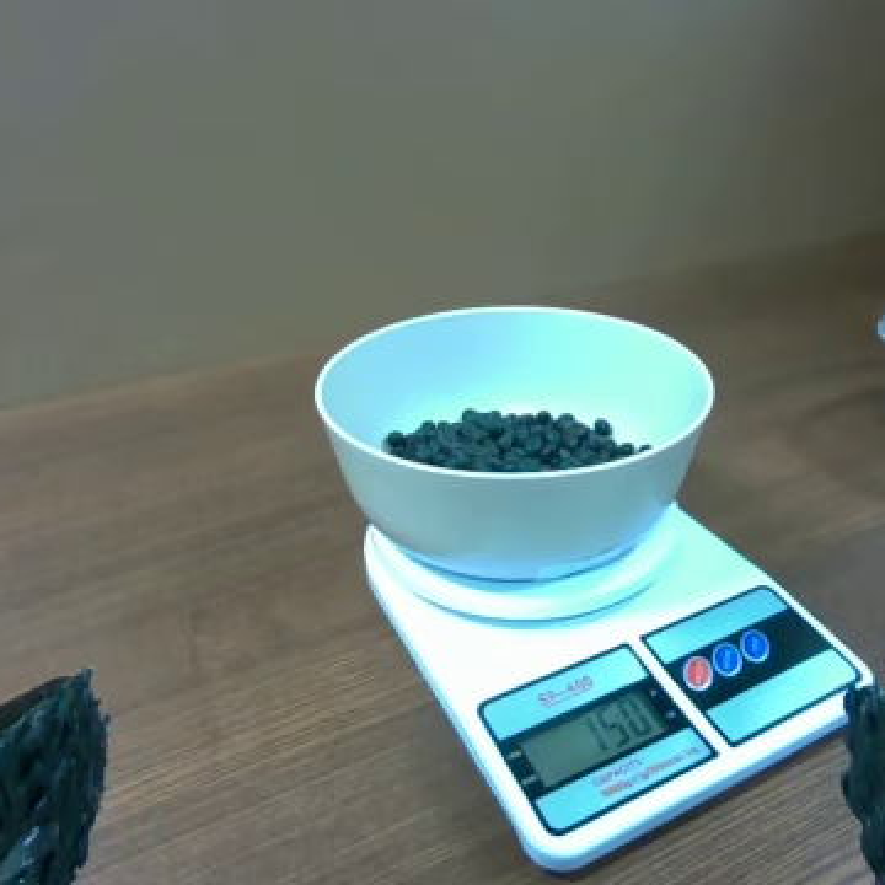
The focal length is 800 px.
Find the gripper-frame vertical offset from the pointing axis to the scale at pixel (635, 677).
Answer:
5.4 inches down
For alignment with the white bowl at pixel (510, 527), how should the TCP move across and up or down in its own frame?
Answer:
0.2 inches to the right, 3.1 inches down
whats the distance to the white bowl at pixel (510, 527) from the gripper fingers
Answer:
7.5 inches
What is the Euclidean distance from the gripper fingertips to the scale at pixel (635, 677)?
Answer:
8.6 inches
